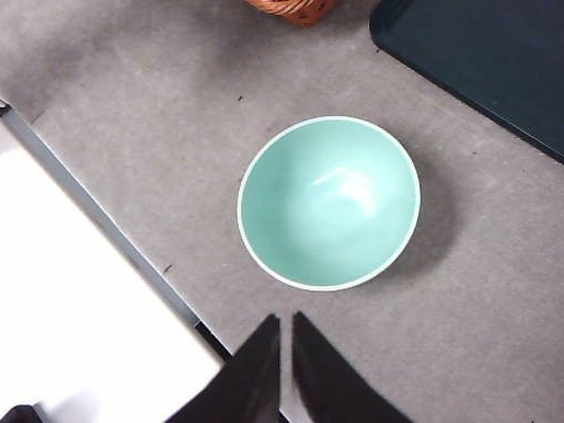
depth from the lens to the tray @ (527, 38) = 37.1cm
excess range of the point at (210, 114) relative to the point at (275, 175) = 6.6cm
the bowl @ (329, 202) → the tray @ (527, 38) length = 19.2cm
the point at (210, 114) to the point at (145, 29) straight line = 13.0cm
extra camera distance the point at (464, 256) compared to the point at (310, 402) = 24.8cm
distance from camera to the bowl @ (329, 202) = 37.6cm
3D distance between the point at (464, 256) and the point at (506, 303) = 3.9cm
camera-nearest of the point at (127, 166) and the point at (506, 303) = The point at (506, 303)
